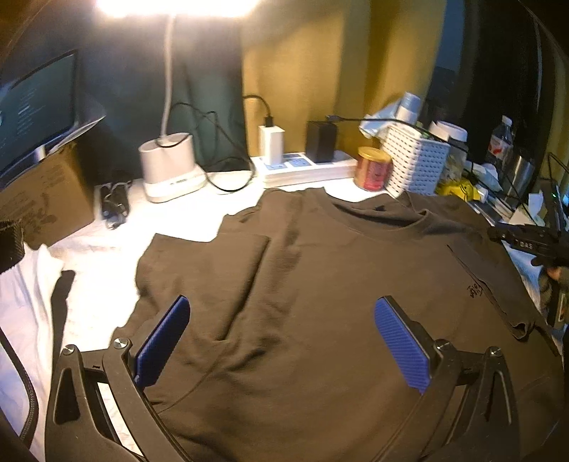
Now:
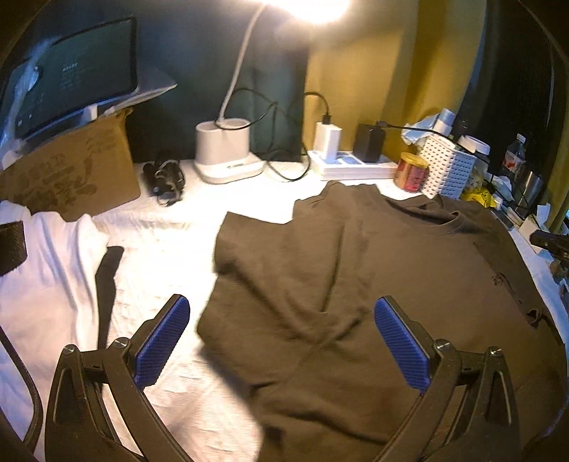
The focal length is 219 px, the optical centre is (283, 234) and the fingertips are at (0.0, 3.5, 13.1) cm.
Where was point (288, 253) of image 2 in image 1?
[203, 274]
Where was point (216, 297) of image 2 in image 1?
[133, 318]
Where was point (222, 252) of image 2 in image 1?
[140, 276]
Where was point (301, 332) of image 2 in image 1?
[194, 359]
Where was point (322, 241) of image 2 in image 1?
[240, 259]
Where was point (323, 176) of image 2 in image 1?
[266, 183]
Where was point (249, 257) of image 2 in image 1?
[162, 281]
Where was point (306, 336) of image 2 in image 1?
[198, 364]
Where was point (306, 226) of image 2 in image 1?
[228, 244]
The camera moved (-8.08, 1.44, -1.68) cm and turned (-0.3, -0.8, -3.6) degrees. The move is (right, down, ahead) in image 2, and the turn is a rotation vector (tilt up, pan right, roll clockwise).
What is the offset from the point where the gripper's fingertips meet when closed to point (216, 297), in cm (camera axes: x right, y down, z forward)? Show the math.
Same point in image 1: (133, 318)
Lens distortion: too large to triangulate
Estimated depth ≈ 17.2 cm
Right of the camera ≈ -5.6 cm
Down from the camera ≈ 5.3 cm
From the fingertips = (right, down, depth) − fingertips = (-5.6, 5.3, 17.2) − (0.0, 3.5, 13.1) = (-5.6, 1.8, 4.1) cm
Would the fingertips close on that exact spot? no
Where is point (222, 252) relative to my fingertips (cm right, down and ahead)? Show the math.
Same point in image 1: (140, 276)
Lens distortion: too large to triangulate
Estimated depth ≈ 19.3 cm
Right of the camera ≈ -5.5 cm
Down from the camera ≈ 1.7 cm
From the fingertips = (right, down, depth) − fingertips = (-5.5, 1.7, 19.3) − (0.0, 3.5, 13.1) = (-5.5, -1.8, 6.2) cm
Would the fingertips close on that exact spot? no
